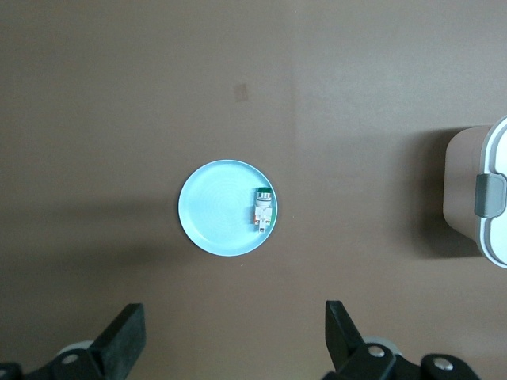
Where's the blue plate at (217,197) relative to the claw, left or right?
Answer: Left, no doubt.
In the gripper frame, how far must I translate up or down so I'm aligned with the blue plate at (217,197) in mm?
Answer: 17 millimetres up in the wrist view.
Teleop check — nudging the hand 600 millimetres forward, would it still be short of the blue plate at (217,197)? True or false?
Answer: False.
